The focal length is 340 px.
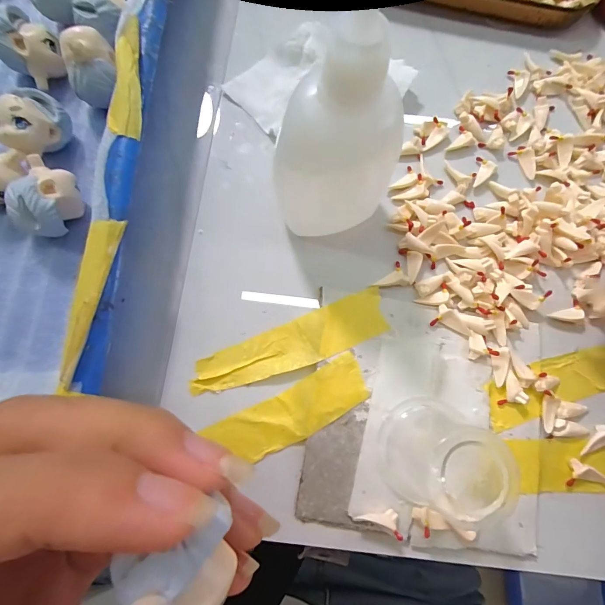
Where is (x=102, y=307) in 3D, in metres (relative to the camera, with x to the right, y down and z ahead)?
(-0.067, 0.002, 0.114)

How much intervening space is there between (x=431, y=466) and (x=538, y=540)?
1.98 inches

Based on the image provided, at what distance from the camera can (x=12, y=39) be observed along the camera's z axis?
141mm

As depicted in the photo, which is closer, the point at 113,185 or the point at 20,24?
the point at 113,185

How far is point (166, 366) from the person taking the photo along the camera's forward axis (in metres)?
0.14

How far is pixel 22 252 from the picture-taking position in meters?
0.14

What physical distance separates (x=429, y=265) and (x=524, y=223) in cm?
4.5

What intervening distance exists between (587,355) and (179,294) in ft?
0.58

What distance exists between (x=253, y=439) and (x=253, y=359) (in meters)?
0.03

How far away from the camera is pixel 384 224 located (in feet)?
0.51

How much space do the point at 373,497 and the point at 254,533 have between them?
6.0 centimetres

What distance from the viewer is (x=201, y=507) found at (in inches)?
2.43

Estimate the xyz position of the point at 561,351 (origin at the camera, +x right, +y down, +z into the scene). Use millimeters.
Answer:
(111, 21, 146)

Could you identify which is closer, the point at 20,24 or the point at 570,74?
the point at 20,24

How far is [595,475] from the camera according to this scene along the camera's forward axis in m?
0.13

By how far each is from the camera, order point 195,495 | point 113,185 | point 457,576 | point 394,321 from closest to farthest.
point 195,495
point 113,185
point 394,321
point 457,576

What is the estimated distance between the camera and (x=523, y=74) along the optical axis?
171 mm

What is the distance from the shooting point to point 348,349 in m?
0.14

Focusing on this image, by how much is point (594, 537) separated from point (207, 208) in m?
0.21

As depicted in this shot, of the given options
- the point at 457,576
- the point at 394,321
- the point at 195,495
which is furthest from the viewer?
the point at 457,576

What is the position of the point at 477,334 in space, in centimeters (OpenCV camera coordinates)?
(7.3, 1.3, 14.2)

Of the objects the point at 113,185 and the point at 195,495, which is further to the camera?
the point at 113,185

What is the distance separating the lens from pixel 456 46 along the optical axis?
0.580 ft
